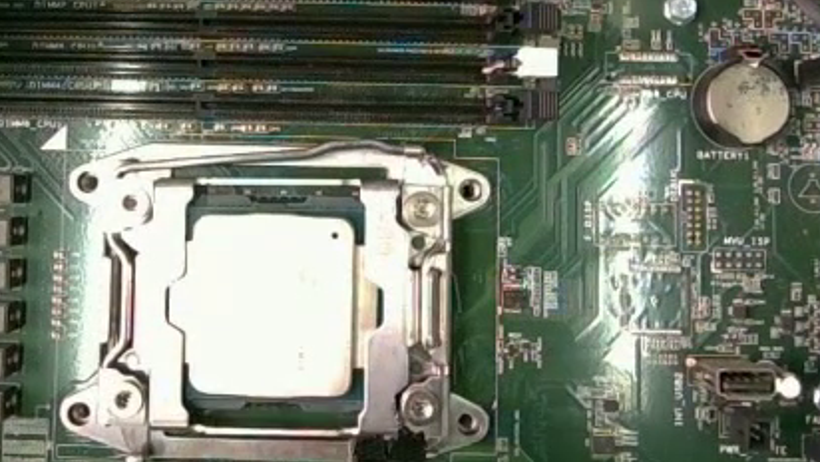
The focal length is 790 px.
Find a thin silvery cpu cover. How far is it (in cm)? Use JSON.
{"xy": [416, 305], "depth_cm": 18.6}
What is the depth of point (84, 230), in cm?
19.4
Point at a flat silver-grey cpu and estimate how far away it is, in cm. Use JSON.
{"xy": [269, 305], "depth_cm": 18.5}
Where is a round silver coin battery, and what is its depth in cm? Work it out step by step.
Location: (739, 100)
Edges: (708, 137), (777, 68)
Size in pixels = √((777 − 708)² + (137 − 68)²) = 98 px
Actual size ≈ 2.3 cm
Depth = focal length × actual size ÷ size in pixels = 790 × 2.3 ÷ 98 = 18.5 cm
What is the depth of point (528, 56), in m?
0.179
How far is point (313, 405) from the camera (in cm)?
18.6
